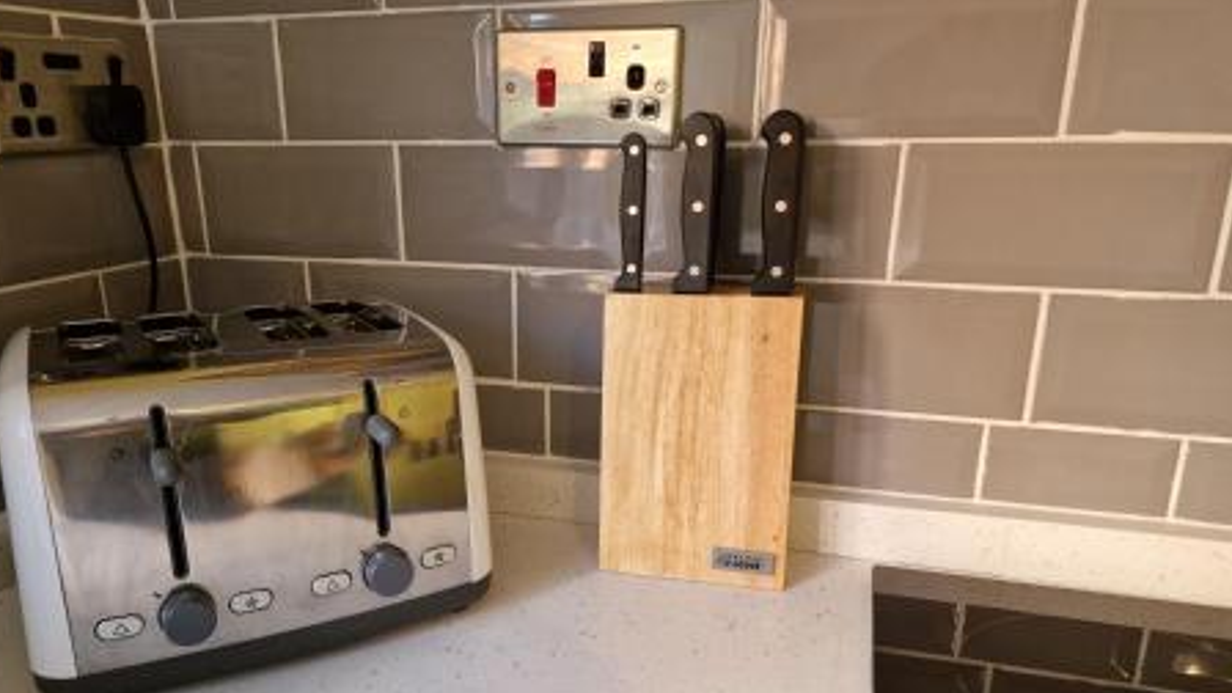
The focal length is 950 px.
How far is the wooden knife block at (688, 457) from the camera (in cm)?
77.0
